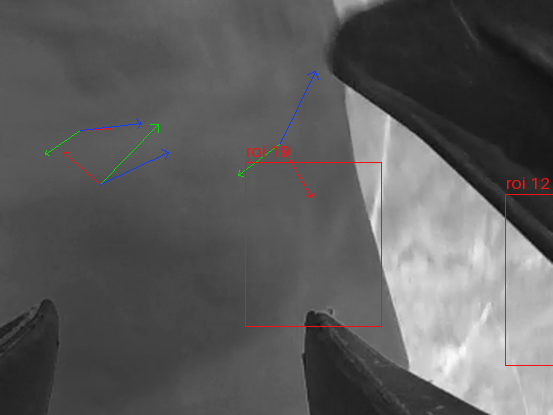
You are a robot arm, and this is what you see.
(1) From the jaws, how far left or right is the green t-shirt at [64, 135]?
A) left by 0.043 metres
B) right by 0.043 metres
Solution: A)
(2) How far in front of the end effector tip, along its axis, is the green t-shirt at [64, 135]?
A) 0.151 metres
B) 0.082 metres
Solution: B)
